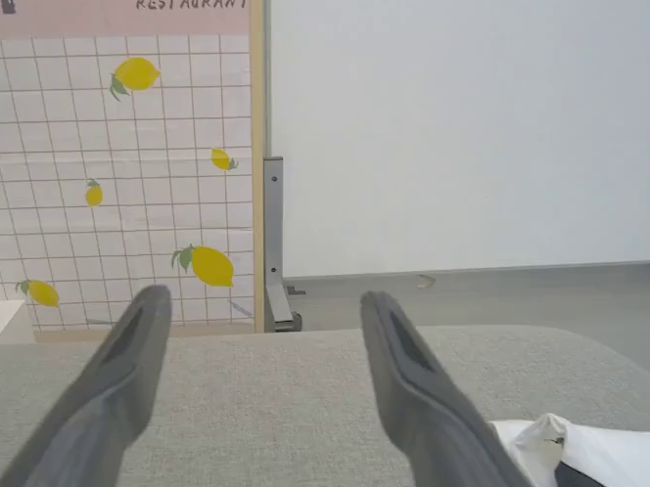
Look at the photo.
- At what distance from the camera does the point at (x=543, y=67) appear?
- Around 1.064 metres.
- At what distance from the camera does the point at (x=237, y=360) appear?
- Around 0.405 metres.
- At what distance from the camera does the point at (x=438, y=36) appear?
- Around 1.001 metres.
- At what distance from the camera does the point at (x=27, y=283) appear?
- Around 0.863 metres.
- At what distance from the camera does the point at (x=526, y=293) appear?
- Around 1.281 metres.
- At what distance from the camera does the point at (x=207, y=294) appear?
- Around 0.934 metres.
